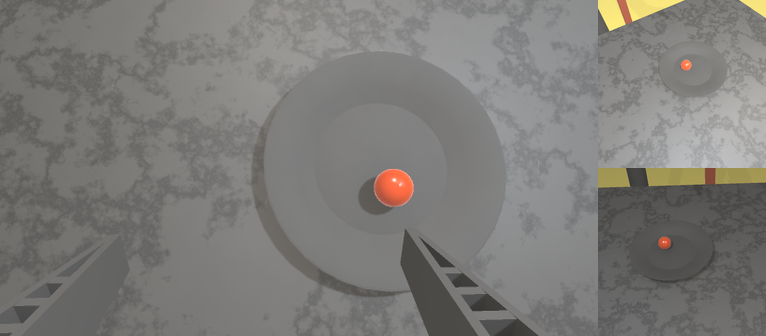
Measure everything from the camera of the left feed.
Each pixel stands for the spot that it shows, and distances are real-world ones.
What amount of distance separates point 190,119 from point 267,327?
24.0cm

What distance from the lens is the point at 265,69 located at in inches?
15.45

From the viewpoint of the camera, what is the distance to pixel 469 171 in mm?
368

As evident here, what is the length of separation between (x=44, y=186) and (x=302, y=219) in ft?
0.91

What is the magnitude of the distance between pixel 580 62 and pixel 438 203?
0.26 meters

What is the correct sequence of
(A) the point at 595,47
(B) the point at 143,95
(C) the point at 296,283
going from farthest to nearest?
1. (A) the point at 595,47
2. (B) the point at 143,95
3. (C) the point at 296,283

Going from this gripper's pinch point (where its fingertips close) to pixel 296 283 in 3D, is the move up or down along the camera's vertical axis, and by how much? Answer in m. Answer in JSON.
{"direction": "down", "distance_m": 0.093}

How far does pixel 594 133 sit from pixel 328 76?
1.060ft

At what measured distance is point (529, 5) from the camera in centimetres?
42.4

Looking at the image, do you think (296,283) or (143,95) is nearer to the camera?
(296,283)

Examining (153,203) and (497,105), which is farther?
(497,105)

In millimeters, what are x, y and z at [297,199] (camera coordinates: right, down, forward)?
(-1, 33, 352)

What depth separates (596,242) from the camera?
14.57 inches

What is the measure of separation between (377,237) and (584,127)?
11.26 inches

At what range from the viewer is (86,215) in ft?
1.16

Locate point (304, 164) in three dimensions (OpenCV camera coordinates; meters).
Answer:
(0.006, -0.005, 0.365)

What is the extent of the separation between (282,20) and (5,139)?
33.7 centimetres

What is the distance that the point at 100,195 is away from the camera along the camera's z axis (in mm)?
357

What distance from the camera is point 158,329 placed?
13.17 inches

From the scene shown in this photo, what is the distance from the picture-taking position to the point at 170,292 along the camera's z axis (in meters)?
0.34

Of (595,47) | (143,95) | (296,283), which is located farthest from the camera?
(595,47)

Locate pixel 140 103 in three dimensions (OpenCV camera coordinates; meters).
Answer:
(-0.180, -0.074, 0.378)

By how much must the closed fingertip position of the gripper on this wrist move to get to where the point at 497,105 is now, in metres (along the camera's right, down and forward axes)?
(0.249, -0.102, 0.283)

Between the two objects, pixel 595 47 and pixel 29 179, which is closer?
pixel 29 179

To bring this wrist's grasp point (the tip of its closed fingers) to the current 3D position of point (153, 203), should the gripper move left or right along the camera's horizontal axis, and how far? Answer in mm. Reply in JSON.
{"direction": "left", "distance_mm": 145}

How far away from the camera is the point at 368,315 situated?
0.34 m

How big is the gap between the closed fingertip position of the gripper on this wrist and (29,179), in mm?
370
